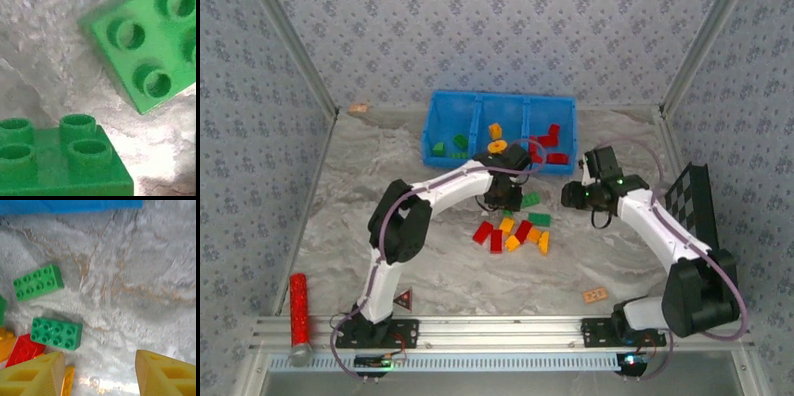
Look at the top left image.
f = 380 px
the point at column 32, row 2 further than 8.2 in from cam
No.
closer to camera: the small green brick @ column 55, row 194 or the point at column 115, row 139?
The small green brick @ column 55, row 194.
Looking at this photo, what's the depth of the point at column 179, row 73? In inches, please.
4.4 in.
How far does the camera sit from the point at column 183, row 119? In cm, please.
13.9 cm.
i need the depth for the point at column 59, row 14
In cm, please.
11.8 cm.
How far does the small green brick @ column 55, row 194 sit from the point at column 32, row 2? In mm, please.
65 mm.
